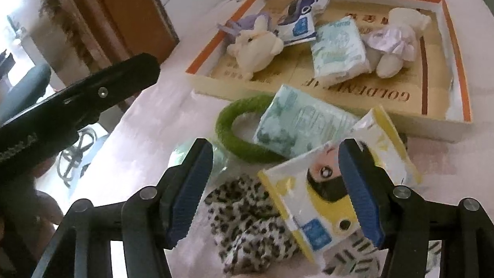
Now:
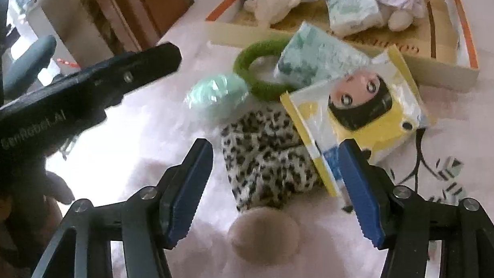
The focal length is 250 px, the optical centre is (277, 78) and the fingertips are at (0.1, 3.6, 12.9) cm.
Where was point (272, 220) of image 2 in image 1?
out of view
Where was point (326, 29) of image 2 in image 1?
[310, 80]
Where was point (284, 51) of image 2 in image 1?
[262, 119]
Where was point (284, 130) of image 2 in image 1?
[264, 202]
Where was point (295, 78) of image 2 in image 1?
[274, 147]
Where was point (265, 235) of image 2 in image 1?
out of view
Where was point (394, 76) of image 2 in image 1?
[379, 139]
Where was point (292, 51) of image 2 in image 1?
[271, 120]
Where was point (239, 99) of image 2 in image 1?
[220, 170]
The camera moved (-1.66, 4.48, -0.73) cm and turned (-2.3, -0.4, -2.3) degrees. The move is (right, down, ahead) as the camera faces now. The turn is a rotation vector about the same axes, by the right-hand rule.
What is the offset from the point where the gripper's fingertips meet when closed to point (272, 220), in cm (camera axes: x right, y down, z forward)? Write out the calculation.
In image 1: out of view, so can't triangulate
Depth: about 12.3 cm
Right of the camera: about -0.3 cm
Down from the camera: about 8.0 cm
Offset = (right, down, depth) - fingertips = (-0.3, 8.0, 12.3) - (0.1, 3.6, 12.9) = (-0.4, 4.4, -0.6) cm
Between the fingers? no
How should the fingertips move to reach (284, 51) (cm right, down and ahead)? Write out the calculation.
In image 1: (262, 119)
Lens distortion: small
Without the rotation = (262, 119) rotated by (2.3, 0.4, 2.3) degrees = (262, 108)
Parallax in y = 108 - 51 = 57 px
Pixels from centre = 108 - 78 = 30 px
Depth = (focal length * move down - pixels from centre * move ahead) / parallax = (250 * 4.48 - 30 * (-0.73)) / 57 = (1120 - (-21.9)) / 57 = 1141.9 / 57 = 20.0 cm
Right of the camera = (x - centre x) * depth / focal length = (284 - 277) * 20.0 / 250 = 0.6 cm
Down from the camera = (y - centre y) * depth / focal length = (51 - 78) * 20.0 / 250 = -2.2 cm
Offset = (right, down, depth) - fingertips = (0.6, -2.2, 20.0) - (0.1, 3.6, 12.9) = (0.5, -5.8, 7.1) cm
Between the fingers? no
